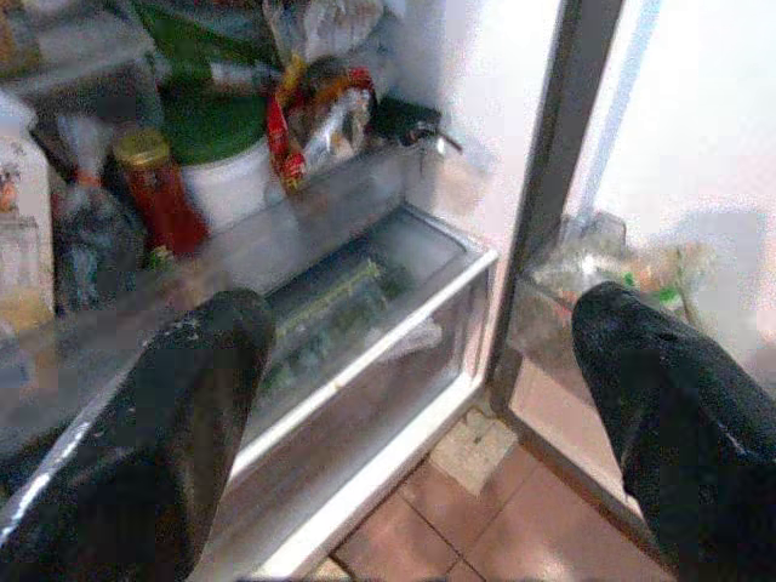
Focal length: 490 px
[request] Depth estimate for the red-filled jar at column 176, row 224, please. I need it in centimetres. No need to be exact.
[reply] 39 centimetres.
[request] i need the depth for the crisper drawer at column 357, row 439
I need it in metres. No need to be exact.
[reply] 0.62 metres.
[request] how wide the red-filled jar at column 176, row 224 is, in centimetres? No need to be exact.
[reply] 4 centimetres.
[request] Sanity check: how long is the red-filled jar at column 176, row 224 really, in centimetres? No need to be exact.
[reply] 10 centimetres.
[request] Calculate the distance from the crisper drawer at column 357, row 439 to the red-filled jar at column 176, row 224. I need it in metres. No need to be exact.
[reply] 0.35 metres.
